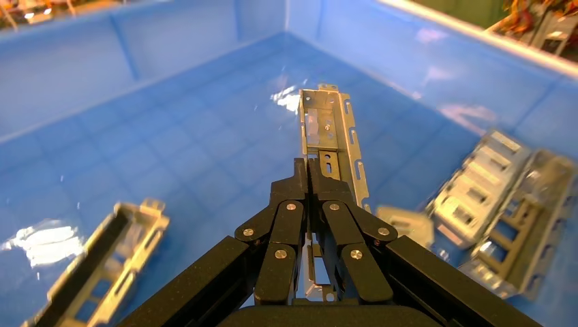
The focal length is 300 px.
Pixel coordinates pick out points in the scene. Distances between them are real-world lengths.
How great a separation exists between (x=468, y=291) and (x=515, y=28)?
1.314 m

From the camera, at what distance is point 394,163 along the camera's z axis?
24.3 centimetres

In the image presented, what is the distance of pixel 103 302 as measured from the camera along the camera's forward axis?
0.149 m

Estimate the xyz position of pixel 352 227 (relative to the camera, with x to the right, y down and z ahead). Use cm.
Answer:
(2.3, 2.2, 10.8)

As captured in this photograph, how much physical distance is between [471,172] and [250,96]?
0.662ft

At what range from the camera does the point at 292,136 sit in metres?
0.258

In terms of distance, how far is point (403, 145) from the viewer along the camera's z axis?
257mm

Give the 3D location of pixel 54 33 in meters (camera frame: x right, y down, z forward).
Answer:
(-0.182, -0.103, 0.227)

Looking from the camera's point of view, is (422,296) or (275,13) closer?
(422,296)

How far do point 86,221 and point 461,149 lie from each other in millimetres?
296

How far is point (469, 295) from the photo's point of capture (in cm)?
7.9

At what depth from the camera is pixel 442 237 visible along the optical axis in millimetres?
198

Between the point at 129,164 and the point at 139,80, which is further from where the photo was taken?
the point at 139,80

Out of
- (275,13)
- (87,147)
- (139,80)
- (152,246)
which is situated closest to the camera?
(152,246)

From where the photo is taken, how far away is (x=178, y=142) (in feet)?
0.818

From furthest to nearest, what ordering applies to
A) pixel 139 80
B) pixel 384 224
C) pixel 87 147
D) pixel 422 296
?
pixel 139 80
pixel 87 147
pixel 384 224
pixel 422 296

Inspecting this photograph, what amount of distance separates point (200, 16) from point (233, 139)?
5.64 inches

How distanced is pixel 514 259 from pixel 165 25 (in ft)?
1.114

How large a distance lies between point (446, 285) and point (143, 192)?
202 mm

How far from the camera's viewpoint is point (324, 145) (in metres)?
0.199

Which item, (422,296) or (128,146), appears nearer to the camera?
(422,296)

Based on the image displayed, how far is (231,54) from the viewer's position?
0.338 metres

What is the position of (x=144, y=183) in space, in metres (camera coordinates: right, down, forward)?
(-0.108, 0.012, 0.221)
